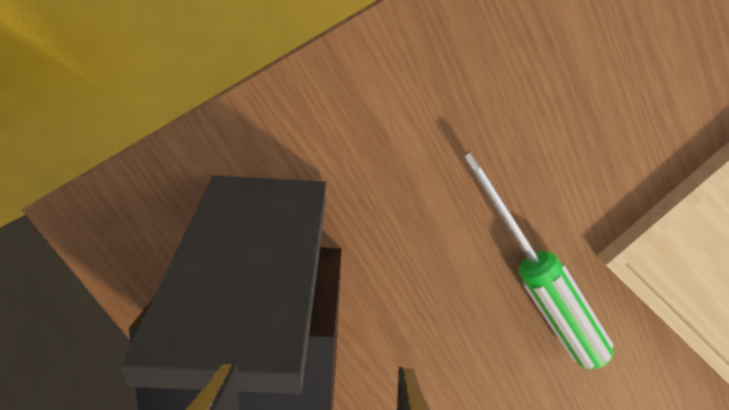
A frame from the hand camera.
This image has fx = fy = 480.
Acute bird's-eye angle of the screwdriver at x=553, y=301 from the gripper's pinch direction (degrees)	54 degrees
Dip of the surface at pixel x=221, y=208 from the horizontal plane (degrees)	72 degrees
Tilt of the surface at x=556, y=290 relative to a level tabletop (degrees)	7 degrees
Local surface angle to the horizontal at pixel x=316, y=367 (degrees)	0 degrees
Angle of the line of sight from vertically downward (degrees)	19 degrees
